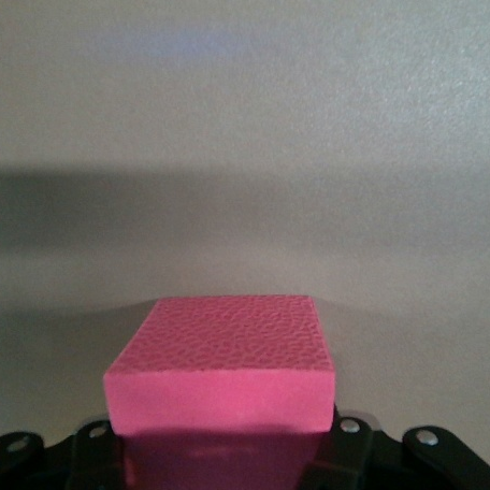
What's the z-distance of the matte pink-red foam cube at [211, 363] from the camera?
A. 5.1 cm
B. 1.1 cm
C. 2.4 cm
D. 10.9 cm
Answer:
D
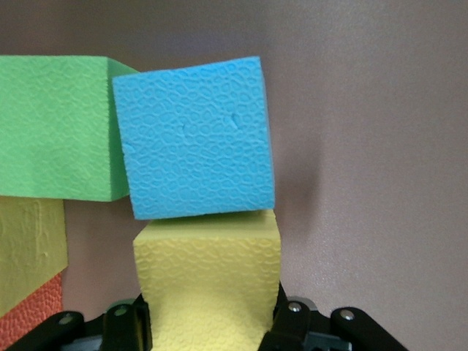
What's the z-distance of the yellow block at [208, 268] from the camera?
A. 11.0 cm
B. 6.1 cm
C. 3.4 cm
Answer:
A
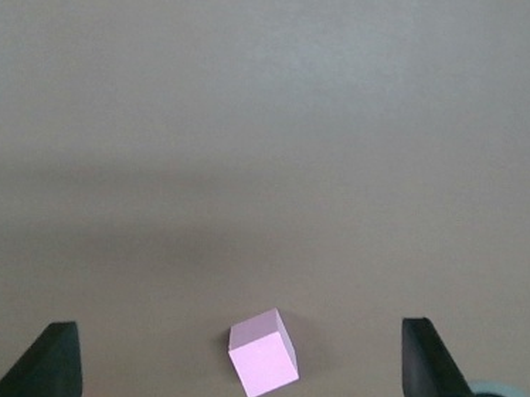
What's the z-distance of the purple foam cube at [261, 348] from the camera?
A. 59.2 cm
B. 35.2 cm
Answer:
A
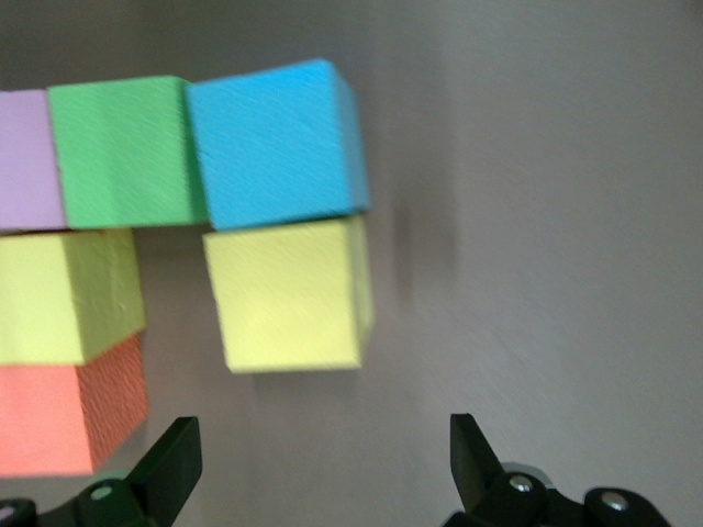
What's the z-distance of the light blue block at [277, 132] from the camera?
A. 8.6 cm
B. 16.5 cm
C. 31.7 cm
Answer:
B
